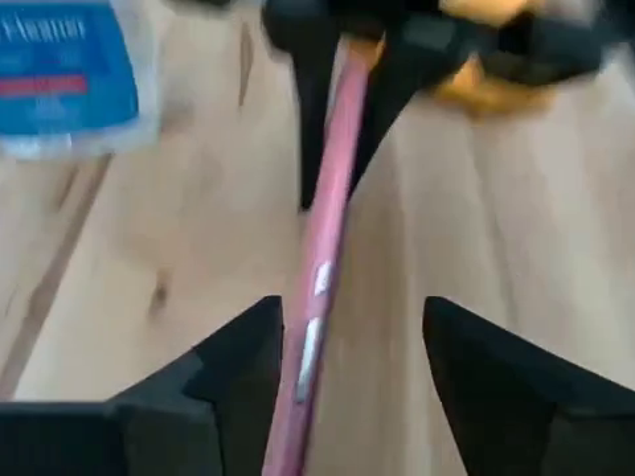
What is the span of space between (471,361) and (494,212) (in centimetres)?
17.7

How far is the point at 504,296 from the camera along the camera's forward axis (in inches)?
8.36

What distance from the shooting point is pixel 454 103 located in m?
0.29

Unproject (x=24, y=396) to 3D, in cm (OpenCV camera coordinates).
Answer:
(-12.4, 6.7, 17.8)

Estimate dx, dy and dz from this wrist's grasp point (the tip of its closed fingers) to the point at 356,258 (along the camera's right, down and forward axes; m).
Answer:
(0.010, -0.010, 0.111)

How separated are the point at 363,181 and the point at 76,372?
0.17m

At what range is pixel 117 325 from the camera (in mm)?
196

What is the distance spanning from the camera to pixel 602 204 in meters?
0.24

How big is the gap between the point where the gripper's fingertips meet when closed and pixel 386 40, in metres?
0.10

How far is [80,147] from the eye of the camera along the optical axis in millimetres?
249

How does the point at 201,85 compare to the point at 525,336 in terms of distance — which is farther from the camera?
the point at 201,85

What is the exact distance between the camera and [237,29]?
1.052 ft

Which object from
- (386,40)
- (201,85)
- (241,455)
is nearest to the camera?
(241,455)

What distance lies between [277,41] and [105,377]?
0.509ft

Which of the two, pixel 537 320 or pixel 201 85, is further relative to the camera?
pixel 201 85

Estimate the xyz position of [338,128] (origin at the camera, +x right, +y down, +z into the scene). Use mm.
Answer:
(7, -38, 150)

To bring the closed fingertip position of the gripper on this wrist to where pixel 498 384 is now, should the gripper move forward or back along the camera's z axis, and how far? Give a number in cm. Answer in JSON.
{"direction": "back", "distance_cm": 3.8}

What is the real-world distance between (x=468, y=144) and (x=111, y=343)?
0.744 ft

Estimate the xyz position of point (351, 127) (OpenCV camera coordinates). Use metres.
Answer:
(0.012, -0.038, 0.150)

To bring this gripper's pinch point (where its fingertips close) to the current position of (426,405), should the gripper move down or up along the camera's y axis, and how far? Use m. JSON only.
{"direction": "down", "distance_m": 0.052}

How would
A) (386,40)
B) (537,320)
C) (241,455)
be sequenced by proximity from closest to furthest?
(241,455) < (386,40) < (537,320)

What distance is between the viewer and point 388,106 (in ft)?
0.52

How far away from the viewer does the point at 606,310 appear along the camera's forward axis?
0.691ft

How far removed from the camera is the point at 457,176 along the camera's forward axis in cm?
25.2

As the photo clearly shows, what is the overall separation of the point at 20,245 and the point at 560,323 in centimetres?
27.2

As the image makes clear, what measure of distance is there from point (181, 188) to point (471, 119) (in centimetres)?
18.7
